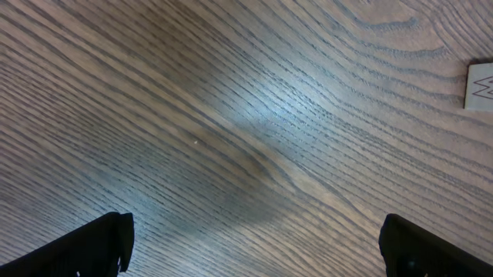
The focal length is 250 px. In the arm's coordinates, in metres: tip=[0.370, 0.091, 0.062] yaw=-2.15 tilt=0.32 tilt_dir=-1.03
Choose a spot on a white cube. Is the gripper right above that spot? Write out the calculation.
White cube: at (480, 87)
Spot straight below the gripper: (230, 173)
Gap right in the image ≈ 0.164 m
Gap up in the image ≈ 0.057 m
Image right, in the arm's axes = (cos(yaw), sin(yaw)) = (cos(-2.15), sin(-2.15)) = (-0.547, -0.837)
Image up, in the arm's axes = (-sin(yaw), cos(yaw)) = (0.837, -0.547)
Move = gap right * image right + gap up * image up = 0.164 * (-0.547, -0.837) + 0.057 * (0.837, -0.547) = (-0.042, -0.168) m
Goal = tip + move = (0.370, 0.091) + (-0.042, -0.168) = (0.328, -0.077) m
Length of the move = sqrt((-0.042)^2 + (-0.168)^2) = 0.173 m
Lined up (within 0.02 m)? 0.173 >= 0.02, so no
